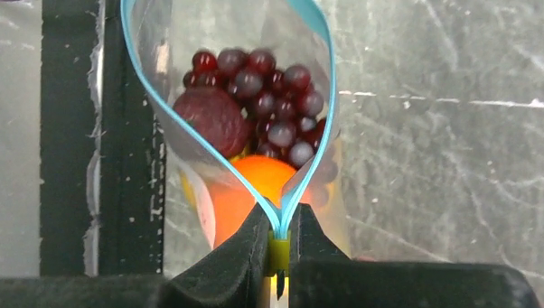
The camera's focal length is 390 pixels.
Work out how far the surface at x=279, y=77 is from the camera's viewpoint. 27.7 centimeters
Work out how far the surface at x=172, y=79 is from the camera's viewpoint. 40.7 centimeters
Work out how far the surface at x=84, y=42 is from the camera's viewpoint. 39.6 centimeters
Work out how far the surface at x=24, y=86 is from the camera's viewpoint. 39.4 centimeters
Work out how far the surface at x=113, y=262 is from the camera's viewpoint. 40.5 centimeters
